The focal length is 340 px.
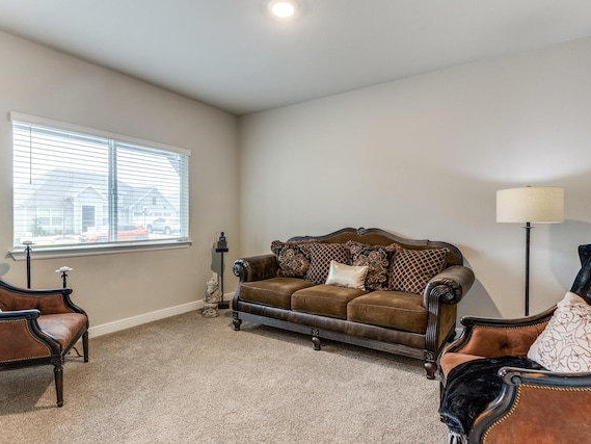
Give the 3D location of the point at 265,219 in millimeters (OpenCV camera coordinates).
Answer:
(-422, -29, 4808)

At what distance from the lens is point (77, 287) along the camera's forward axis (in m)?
3.31

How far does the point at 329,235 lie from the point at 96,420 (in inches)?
111

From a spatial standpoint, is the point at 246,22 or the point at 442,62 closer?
the point at 246,22

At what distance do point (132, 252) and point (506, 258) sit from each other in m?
3.82

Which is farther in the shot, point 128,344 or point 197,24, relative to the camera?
point 128,344

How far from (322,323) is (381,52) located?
8.29 ft

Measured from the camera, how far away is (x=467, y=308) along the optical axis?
3.35 metres

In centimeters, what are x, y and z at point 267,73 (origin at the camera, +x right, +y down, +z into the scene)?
(-29, -156, 356)

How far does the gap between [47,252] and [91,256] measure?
38cm

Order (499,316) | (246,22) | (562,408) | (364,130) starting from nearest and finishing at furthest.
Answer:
(562,408)
(246,22)
(499,316)
(364,130)

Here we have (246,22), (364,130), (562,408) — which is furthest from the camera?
(364,130)

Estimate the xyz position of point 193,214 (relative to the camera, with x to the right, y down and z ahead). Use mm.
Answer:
(-1318, -94, 4435)

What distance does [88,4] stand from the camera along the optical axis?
8.07ft

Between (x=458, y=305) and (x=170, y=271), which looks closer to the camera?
(x=458, y=305)

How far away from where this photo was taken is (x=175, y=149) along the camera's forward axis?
417 centimetres

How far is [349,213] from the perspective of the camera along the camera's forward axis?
13.3 ft

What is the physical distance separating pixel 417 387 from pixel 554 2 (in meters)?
2.87

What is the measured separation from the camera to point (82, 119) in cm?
335

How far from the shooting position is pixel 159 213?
4110 mm

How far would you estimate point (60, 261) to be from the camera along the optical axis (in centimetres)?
322

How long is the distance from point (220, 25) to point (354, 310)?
8.37 ft

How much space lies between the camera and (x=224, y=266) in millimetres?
4889
